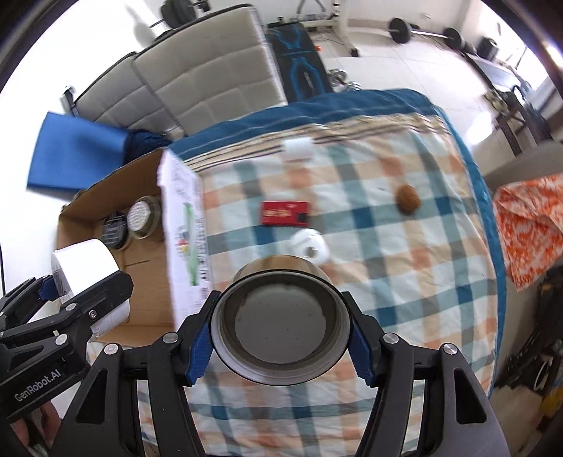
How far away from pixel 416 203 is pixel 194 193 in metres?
0.328

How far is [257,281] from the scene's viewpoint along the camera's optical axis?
9.0 cm

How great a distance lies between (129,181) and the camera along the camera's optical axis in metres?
0.283

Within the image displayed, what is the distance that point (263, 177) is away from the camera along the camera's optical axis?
12.71 inches

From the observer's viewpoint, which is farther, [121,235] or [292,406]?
[121,235]

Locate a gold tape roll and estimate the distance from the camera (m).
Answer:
[280, 316], 0.092 m

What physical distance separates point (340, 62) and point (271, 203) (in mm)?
1586

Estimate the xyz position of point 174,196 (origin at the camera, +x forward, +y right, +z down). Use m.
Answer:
(0.244, -0.131, -0.053)

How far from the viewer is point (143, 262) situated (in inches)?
13.53

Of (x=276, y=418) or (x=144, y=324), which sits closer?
(x=276, y=418)

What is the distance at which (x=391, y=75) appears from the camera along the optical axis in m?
1.085

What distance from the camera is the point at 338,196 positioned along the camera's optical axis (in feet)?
0.983

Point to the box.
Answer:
[102,225]

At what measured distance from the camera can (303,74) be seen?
3.394ft

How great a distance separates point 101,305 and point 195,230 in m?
0.205

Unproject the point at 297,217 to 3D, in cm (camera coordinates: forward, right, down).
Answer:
(30.4, 2.5, -3.1)

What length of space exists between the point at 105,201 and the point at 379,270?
0.487 meters

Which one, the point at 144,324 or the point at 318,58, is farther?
the point at 318,58

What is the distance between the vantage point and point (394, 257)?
0.906ft
